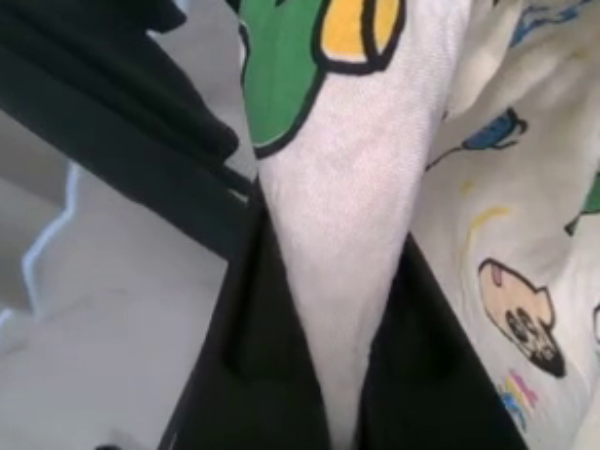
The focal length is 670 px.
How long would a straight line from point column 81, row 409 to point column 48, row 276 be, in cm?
Close to 32.5 cm.
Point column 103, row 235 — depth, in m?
Close to 1.422 m.
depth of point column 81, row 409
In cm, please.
About 128.2 cm from the camera.
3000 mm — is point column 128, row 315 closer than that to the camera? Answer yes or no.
yes
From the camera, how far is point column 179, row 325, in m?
The camera is 1.257 m from point column 179, row 325.
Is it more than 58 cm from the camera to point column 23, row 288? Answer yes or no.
yes
